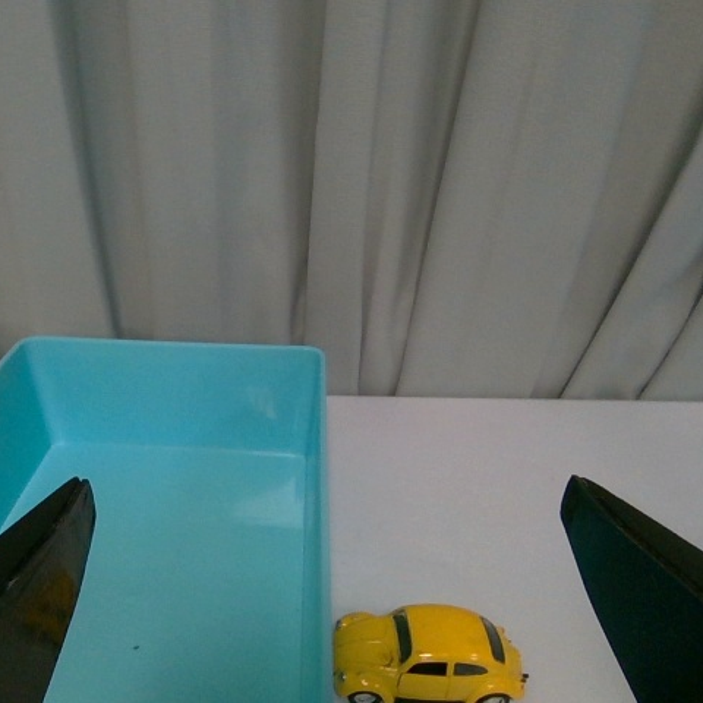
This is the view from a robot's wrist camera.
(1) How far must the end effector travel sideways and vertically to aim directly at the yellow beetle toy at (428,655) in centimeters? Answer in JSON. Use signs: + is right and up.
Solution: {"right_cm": 7.2, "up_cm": -20.2}
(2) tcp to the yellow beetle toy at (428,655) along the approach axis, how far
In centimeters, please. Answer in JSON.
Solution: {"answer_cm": 9.9}
